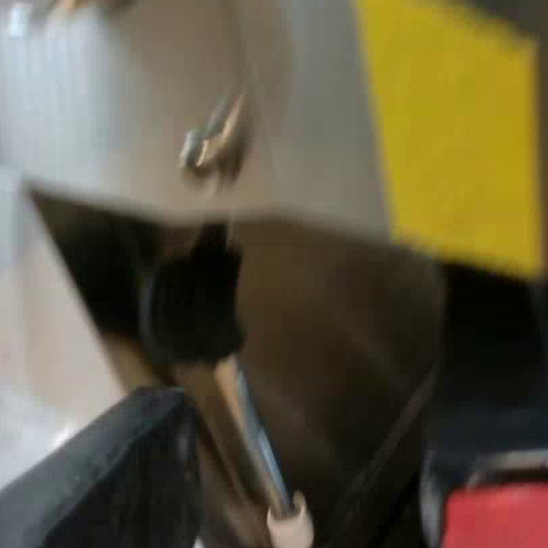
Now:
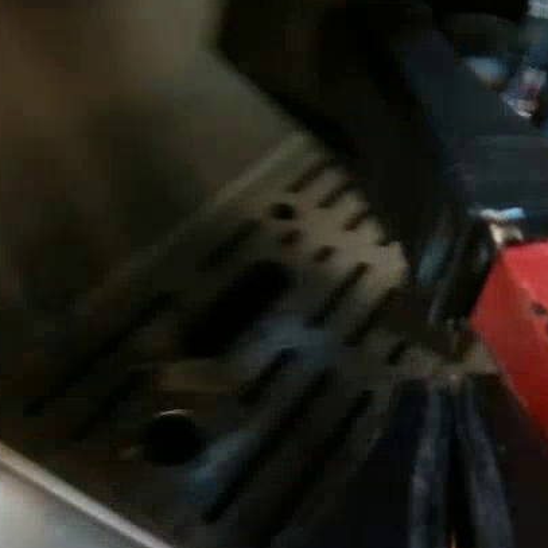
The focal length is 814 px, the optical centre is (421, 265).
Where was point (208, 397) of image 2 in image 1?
hidden
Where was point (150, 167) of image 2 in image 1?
[374, 340]
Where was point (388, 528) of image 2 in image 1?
on the gripper
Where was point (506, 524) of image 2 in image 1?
on the gripper
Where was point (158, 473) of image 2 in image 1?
out of view
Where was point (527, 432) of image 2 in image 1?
on the gripper
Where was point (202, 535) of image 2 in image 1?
out of view
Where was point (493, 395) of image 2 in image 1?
on the gripper
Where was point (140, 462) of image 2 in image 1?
out of view
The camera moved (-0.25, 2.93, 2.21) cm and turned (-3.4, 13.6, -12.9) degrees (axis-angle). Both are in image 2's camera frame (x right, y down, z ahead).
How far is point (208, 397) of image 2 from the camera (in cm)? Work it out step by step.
In image 1: hidden, so can't triangulate
Depth ≈ 25.3 cm
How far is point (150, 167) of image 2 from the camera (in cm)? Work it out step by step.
In image 1: (374, 340)
Lens distortion: small
Without the rotation = (374, 340) rotated by (3.4, -13.6, 12.9) degrees = (165, 259)
Parallax in y = 259 - 167 = 92 px
Pixels from centre = 259 - 265 = -6 px
Depth = (focal length × move down - pixels from centre × move ahead) / parallax = (814 × 2.93 - (-6) × 2.21) / 92 = (2385.02 - (-13.26)) / 92 = 2398.28 / 92 = 26.1 cm
